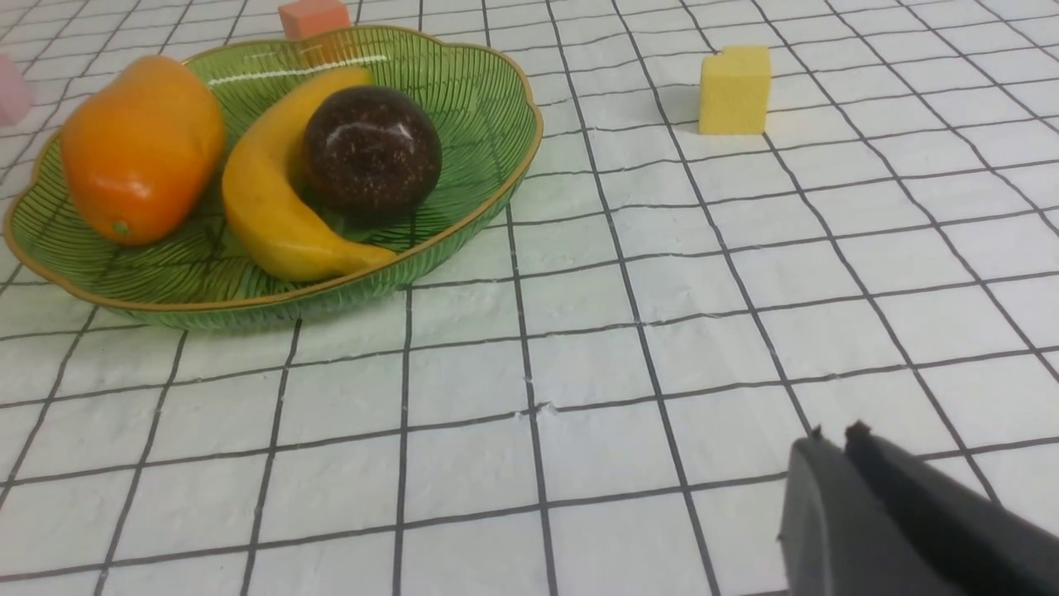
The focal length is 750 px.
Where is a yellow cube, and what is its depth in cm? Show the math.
Location: (737, 69)
Edges: (733, 134), (737, 45)
Apparent size = sqrt((737 - 733)^2 + (134 - 45)^2) = 89 px
Physical size: about 4.7 cm
Depth = focal length * physical size / apparent size = 750 * 4.7 / 89 = 39.6 cm
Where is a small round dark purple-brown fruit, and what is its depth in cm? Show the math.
Location: (369, 141)
Edges: (340, 90), (403, 216)
Apparent size = sqrt((403 - 340)^2 + (216 - 90)^2) = 141 px
Physical size: about 6.2 cm
Depth = focal length * physical size / apparent size = 750 * 6.2 / 141 = 33.0 cm
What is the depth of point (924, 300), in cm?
30.5
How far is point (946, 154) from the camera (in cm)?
37.9
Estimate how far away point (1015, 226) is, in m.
0.334
